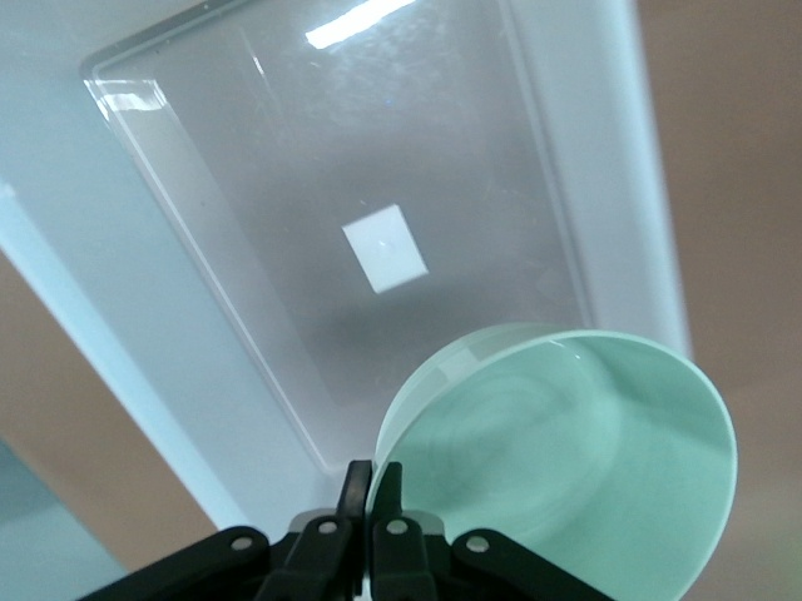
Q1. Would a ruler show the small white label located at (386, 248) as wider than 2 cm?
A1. yes

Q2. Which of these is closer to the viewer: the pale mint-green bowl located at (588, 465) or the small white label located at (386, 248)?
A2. the pale mint-green bowl

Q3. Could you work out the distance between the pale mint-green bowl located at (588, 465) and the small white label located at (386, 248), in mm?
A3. 159 mm

